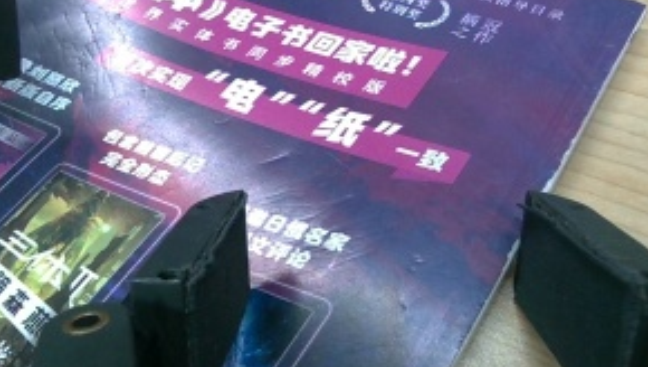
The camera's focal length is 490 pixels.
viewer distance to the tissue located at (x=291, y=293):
No tissue visible.
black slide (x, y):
Black slide not visible.
